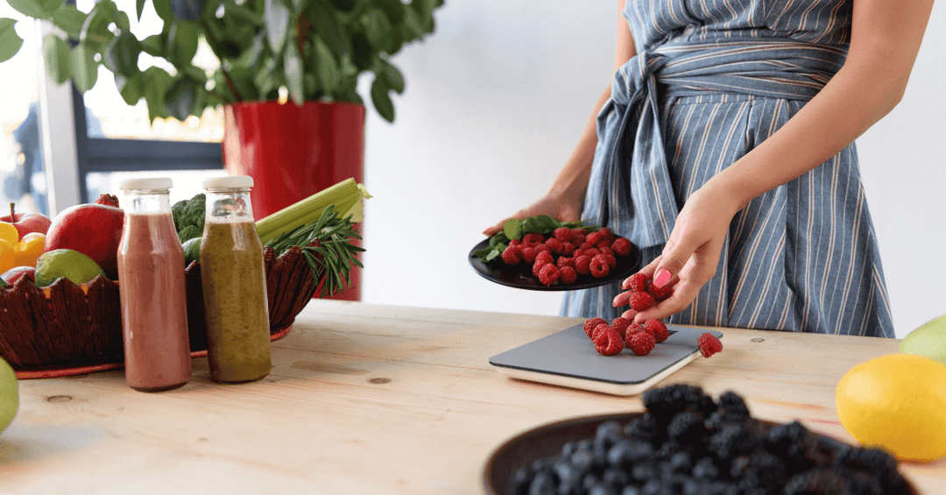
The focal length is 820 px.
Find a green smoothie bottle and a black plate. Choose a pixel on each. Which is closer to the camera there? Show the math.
Green smoothie bottle: at (233, 284), depth ~ 67.8 cm
Black plate: at (532, 281), depth ~ 89.5 cm
Compare the depths: 67.8 < 89.5
Closer: green smoothie bottle
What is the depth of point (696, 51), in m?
1.05
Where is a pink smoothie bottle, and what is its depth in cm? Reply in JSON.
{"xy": [152, 290], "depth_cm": 65.9}
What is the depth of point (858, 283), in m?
1.02
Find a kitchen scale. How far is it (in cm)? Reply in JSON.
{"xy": [599, 368], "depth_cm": 67.8}
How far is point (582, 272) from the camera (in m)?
0.90
